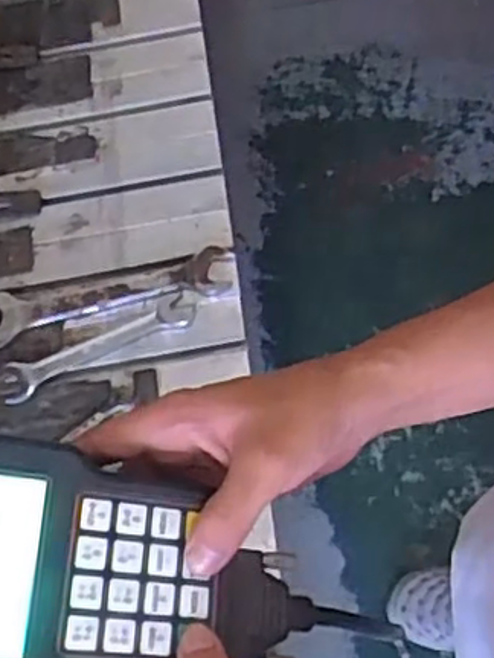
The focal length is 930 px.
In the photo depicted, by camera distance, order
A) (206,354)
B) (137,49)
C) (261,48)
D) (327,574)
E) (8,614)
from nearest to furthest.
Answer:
(8,614), (206,354), (137,49), (327,574), (261,48)

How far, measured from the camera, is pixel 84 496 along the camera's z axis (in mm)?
406

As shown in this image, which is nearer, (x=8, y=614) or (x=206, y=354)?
(x=8, y=614)

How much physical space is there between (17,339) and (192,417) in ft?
1.69

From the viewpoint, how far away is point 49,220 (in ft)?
3.16

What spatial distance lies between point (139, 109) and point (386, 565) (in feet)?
2.88

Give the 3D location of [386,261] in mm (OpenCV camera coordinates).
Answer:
(266, -128, 1754)

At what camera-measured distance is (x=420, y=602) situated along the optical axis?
56.21 inches

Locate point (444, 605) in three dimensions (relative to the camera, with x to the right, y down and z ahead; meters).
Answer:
(0.301, 0.419, 1.422)

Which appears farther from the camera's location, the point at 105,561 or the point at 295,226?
the point at 295,226

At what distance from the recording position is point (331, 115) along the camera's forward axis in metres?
1.90

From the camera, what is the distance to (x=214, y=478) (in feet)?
1.47

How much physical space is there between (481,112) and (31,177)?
1148 mm

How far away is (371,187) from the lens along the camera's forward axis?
5.992ft

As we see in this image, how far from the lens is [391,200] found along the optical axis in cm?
180.0

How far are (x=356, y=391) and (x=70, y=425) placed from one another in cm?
47.7

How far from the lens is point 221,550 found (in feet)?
1.34

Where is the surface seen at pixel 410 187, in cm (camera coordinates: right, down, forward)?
(32.3, -28.0, 180.6)

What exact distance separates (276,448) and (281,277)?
4.424 ft

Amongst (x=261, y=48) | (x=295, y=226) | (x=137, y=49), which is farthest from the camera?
(x=261, y=48)

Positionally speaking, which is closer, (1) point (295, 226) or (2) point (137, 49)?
(2) point (137, 49)

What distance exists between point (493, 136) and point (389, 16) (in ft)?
1.26

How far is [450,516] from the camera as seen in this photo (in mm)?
1524
